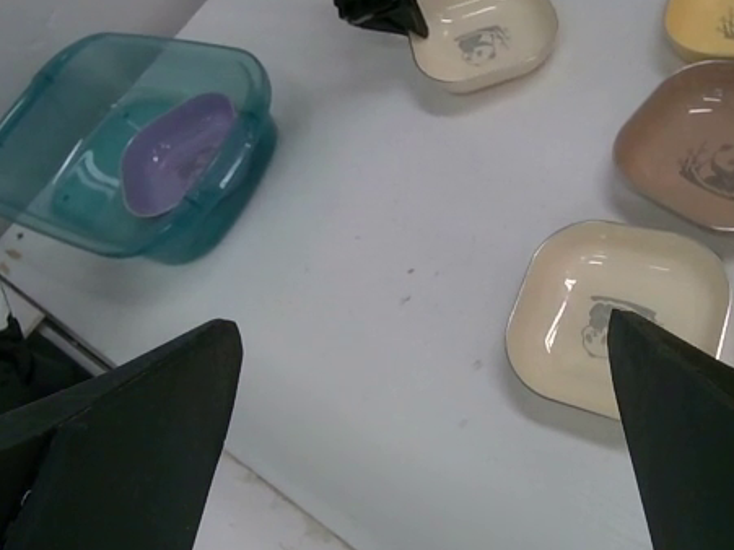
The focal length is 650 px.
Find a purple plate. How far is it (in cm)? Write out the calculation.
Location: (184, 152)
Opposite edges: (125, 204), (222, 96)
Size in pixels = sqrt((222 - 125)**2 + (204 - 96)**2) = 145 px
Physical size ~ 15.3 cm
Distance from the camera = focal length * physical size / size in pixels = 650 * 15.3 / 145 = 68.6 cm
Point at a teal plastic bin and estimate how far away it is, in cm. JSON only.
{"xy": [36, 145], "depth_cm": 77.5}
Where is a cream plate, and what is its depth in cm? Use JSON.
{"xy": [490, 23], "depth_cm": 65.4}
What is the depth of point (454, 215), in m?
0.572
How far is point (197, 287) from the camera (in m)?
0.628
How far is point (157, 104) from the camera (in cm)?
79.3
